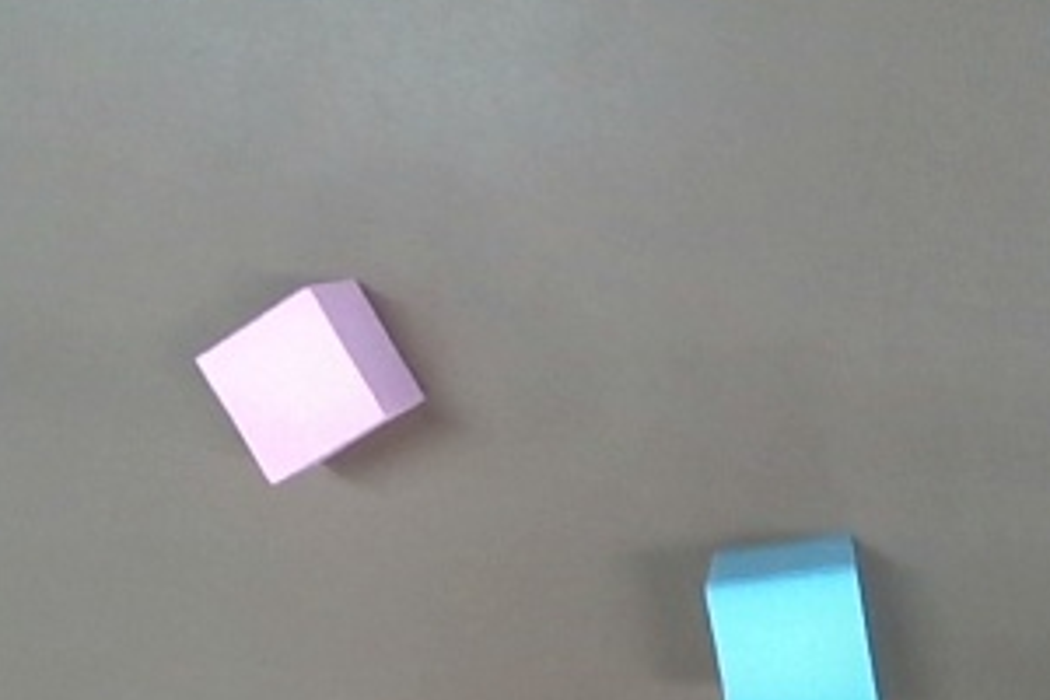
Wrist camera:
Of left or right, which half of the picture lacks the light blue block seen at (789, 617)? left
If I push the pink block seen at (313, 372) from its left side, will it move toward the centre or away from the centre of the photo? toward the centre
Scanning sideways across the image, starting from which edge, left or right, would the pink block seen at (313, 372) turn up sooner? left
